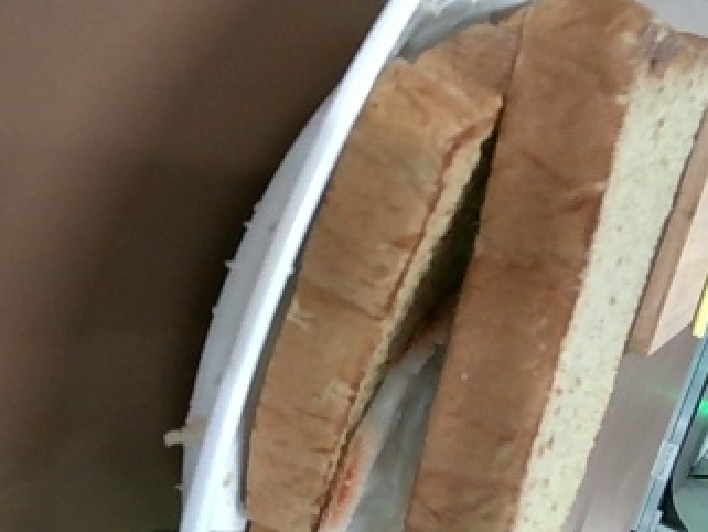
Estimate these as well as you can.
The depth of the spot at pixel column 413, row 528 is 157 mm.
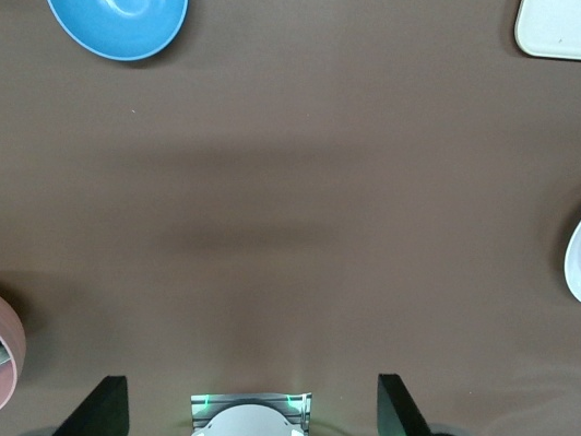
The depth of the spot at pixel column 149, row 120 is 493 mm.
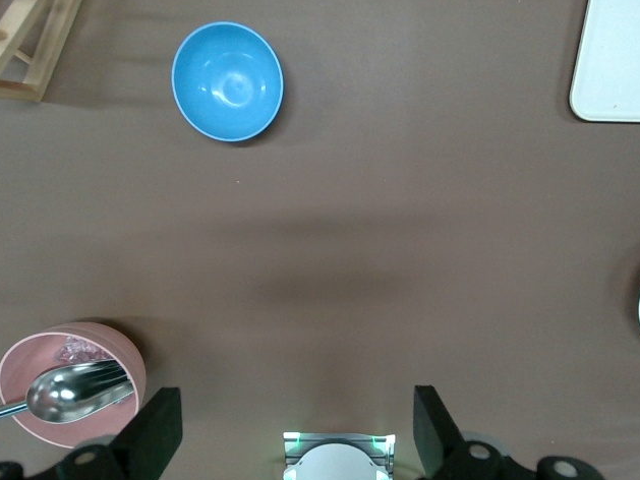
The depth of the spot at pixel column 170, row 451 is 138 mm.
